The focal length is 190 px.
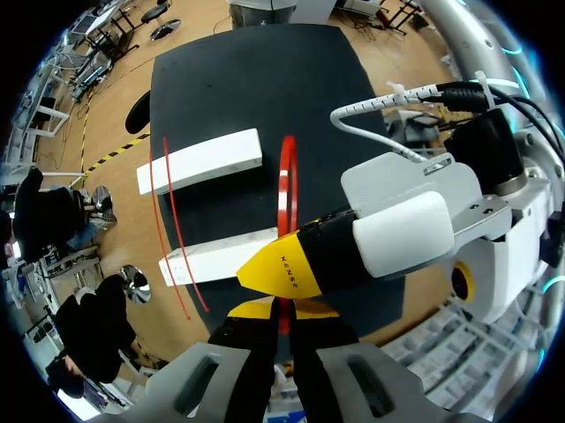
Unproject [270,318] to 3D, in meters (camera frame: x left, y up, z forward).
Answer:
(0.007, -0.045, 0.075)

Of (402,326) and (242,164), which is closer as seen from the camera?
(242,164)

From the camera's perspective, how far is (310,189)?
1.534 feet

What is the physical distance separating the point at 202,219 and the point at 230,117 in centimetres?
27.4

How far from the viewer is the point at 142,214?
1.125 metres

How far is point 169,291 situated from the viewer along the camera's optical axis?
1.218 metres

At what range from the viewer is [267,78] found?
415 millimetres

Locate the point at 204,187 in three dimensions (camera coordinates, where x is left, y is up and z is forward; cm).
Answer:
(20.6, 7.7, 43.4)

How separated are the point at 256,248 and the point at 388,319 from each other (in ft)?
1.940

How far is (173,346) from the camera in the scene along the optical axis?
1.272m

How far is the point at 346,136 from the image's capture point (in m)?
0.462

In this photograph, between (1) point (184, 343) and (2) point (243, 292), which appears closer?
(2) point (243, 292)

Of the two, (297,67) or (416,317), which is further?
(416,317)

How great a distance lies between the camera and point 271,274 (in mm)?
78

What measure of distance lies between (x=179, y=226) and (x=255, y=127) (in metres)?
0.323

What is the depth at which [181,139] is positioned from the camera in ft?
1.338

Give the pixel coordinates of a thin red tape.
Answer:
(289, 176)

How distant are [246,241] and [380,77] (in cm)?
185.7
